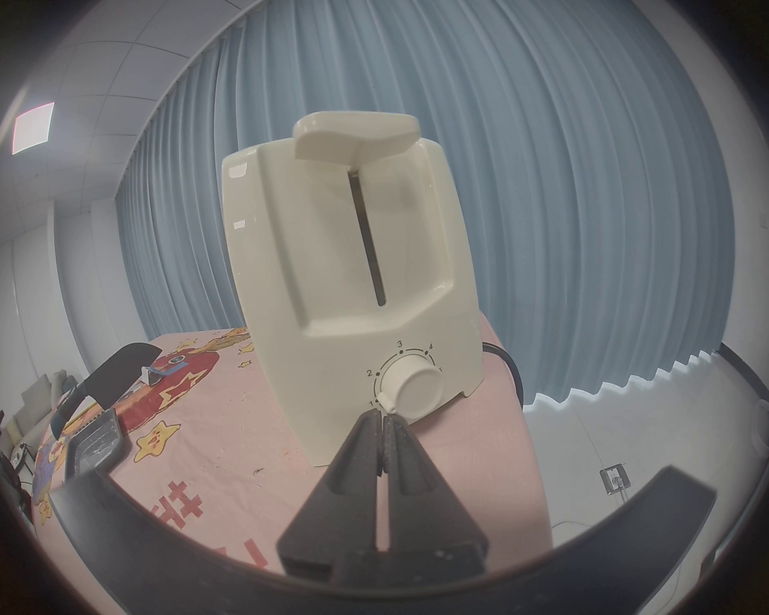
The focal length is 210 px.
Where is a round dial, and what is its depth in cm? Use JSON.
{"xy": [411, 382], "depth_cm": 8.5}
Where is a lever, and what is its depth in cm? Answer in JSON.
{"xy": [357, 135], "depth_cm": 5.5}
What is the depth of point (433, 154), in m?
0.09
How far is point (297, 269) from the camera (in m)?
0.08
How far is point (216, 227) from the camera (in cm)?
94.0
